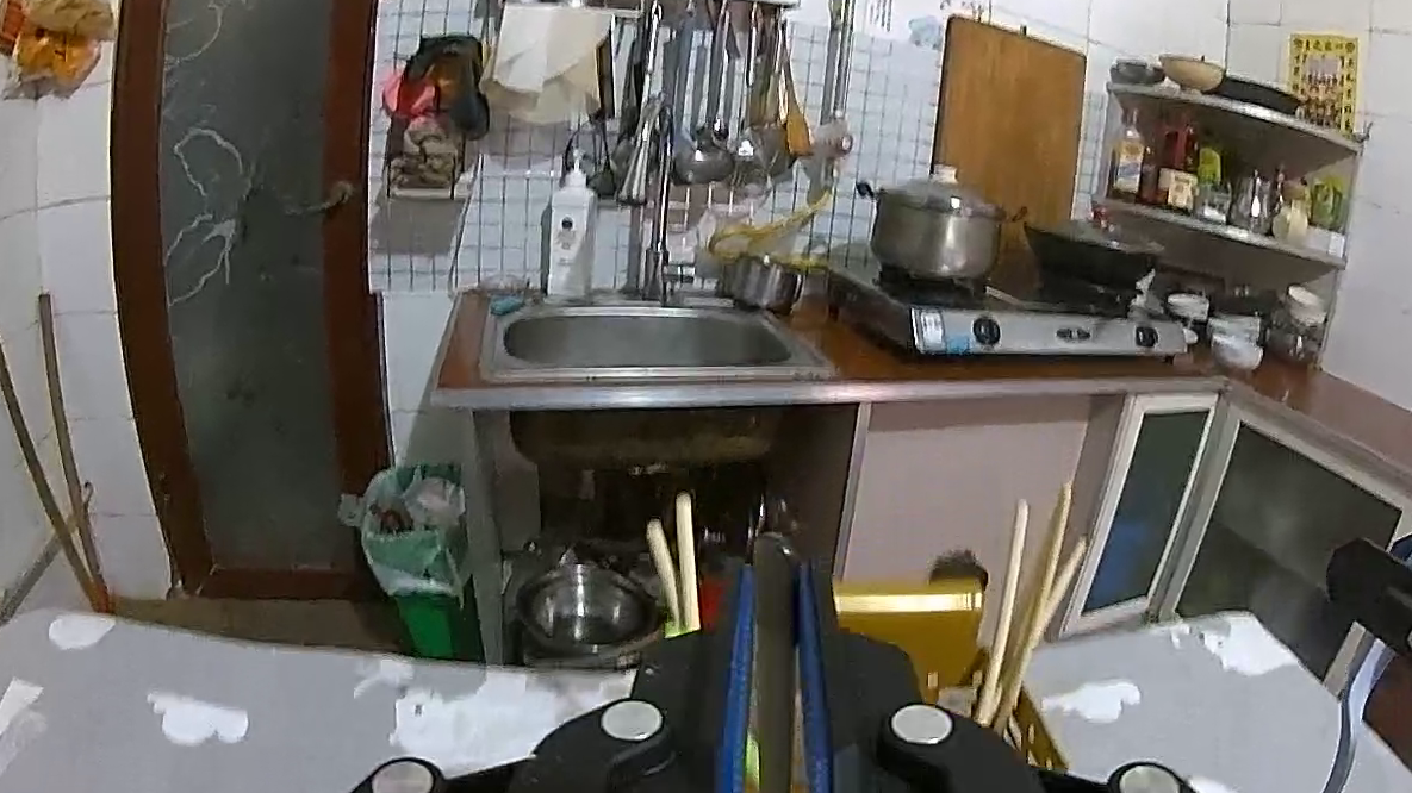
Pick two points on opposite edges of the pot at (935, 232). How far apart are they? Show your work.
True size ≈ 23.4 cm
Opposite edges: (873, 217), (999, 237)
Size in pixels = sqrt((999 - 873)^2 + (237 - 217)^2) = 128 px
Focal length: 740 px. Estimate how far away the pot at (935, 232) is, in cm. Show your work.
Distance = focal length * true size / size in pixels = 740 * 23.4 / 128 = 135.3 cm
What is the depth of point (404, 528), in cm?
119.7
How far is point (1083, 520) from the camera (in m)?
1.40
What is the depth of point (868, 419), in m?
1.11
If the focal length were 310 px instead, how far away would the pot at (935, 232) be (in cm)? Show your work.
Distance = focal length * true size / size in pixels = 310 * 23.4 / 128 = 56.7 cm
